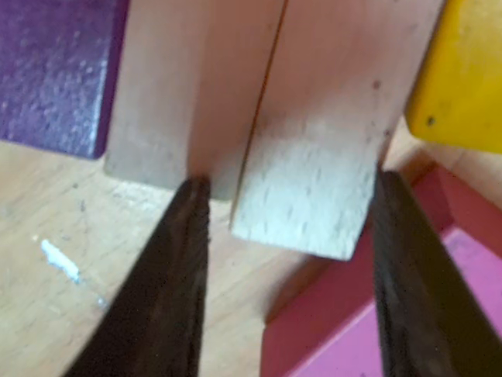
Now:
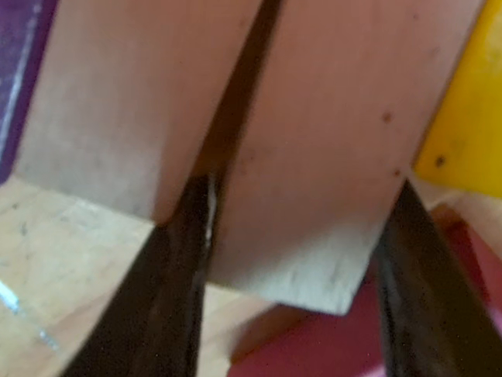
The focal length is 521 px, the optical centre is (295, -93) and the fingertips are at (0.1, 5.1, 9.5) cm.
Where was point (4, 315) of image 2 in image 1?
[67, 285]
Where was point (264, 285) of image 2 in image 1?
[279, 236]
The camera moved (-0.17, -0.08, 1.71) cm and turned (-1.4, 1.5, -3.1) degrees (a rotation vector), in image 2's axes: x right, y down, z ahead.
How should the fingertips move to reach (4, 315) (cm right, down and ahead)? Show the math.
Same point in image 1: (67, 285)
Lens distortion: small
With the camera's turn undone = (67, 285) rotated by (1.4, -1.5, 3.1) degrees = (35, 257)
Shift in y = 257 - 315 = -58 px
Pixels from centre = 257 - (-93) = 350 px
Depth = (focal length * move down - pixels from centre * move ahead) / shift = (521 * (-0.08) - 350 * 1.71) / (-58) = (-41.68 - 598.5) / (-58) = -640.18 / (-58) = 11.0 cm
Right of the camera ≈ -6.2 cm
Down from the camera ≈ 8.0 cm
From the fingertips = (right, down, depth) - fingertips = (-6.2, 8.0, 11.0) - (0.1, 5.1, 9.5) = (-6.3, 2.9, 1.5) cm
Between the fingers? no
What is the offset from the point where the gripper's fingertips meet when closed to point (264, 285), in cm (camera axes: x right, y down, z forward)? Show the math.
Same point in image 1: (279, 236)
Lens distortion: small
With the camera's turn undone = (279, 236) rotated by (1.4, -1.5, 3.1) degrees = (248, 217)
Shift in y = 217 - 285 = -68 px
Pixels from centre = 217 - (-93) = 310 px
Depth = (focal length * move down - pixels from centre * move ahead) / shift = (521 * (-0.08) - 310 * 1.71) / (-68) = (-41.68 - 530.1) / (-68) = -571.78 / (-68) = 8.4 cm
Right of the camera ≈ -0.5 cm
Down from the camera ≈ 5.7 cm
From the fingertips = (right, down, depth) - fingertips = (-0.5, 5.7, 8.4) - (0.1, 5.1, 9.5) = (-0.6, 0.6, -1.1) cm
Between the fingers? yes
